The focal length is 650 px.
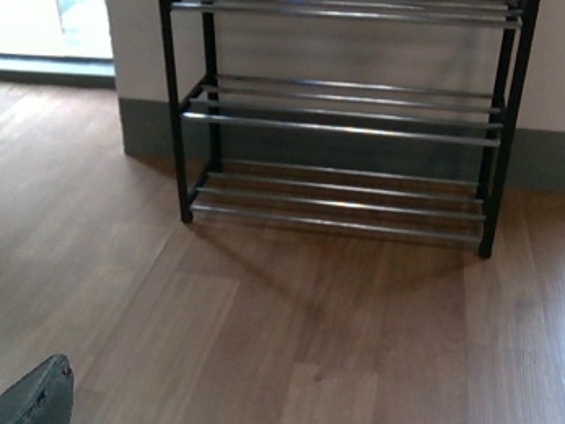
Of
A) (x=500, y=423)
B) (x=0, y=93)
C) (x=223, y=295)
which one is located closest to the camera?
(x=500, y=423)

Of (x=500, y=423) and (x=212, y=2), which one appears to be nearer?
(x=500, y=423)

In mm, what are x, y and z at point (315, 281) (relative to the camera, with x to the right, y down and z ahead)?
(48, 102, 948)

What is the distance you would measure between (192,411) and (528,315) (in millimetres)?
469

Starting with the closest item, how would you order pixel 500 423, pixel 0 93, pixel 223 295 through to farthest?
pixel 500 423 < pixel 223 295 < pixel 0 93

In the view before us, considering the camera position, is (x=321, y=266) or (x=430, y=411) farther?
(x=321, y=266)

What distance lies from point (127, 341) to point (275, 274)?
238 millimetres

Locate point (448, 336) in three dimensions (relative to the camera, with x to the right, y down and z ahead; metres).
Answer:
(0.217, 0.163, 0.841)

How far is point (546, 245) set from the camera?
102.9cm

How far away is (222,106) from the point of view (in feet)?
3.889

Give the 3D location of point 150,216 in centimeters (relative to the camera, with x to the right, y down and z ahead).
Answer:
(-22.4, 0.7, 110.6)

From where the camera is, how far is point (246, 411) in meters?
0.740

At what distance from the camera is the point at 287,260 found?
3.258 ft

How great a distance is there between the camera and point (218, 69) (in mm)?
1208

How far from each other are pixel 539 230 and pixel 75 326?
74.2 cm

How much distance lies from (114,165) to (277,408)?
2.248 ft

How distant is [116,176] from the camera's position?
1221 millimetres

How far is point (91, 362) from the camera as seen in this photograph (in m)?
0.804

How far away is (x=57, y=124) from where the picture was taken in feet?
4.682

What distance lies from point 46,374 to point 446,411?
71.1cm

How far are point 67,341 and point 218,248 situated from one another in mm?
277

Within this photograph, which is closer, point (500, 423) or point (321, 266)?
point (500, 423)

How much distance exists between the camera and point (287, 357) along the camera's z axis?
811 mm
